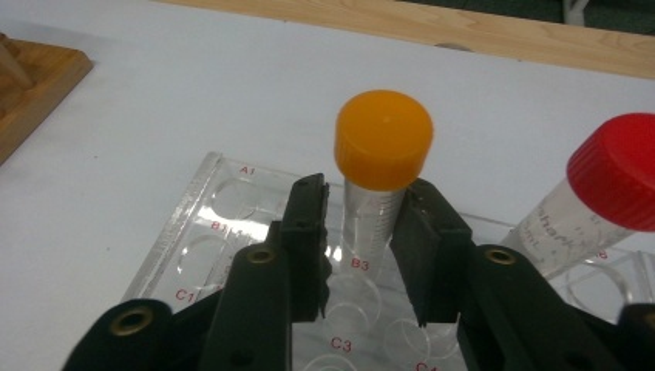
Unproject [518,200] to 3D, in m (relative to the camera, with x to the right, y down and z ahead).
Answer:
(0.114, 0.008, 0.198)

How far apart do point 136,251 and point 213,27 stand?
207 mm

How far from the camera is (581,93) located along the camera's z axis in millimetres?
245

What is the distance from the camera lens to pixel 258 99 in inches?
9.64

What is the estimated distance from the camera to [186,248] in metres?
0.11

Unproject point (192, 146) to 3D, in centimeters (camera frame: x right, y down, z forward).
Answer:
(-8.9, -2.7, 22.2)

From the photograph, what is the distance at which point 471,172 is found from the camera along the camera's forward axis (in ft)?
0.69

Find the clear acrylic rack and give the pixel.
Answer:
(201, 246)

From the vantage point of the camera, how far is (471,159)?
214mm

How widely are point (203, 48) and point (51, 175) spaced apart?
0.14 metres

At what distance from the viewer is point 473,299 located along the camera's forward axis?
68 millimetres

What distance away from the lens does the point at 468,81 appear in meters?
0.25

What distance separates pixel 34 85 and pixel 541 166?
0.34 m

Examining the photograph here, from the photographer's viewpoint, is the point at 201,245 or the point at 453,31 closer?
the point at 201,245

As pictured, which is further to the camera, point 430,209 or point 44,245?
point 44,245

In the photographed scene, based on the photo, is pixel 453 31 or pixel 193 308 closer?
pixel 193 308

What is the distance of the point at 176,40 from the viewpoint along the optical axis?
28.2 cm

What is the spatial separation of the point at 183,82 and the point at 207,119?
0.154 ft
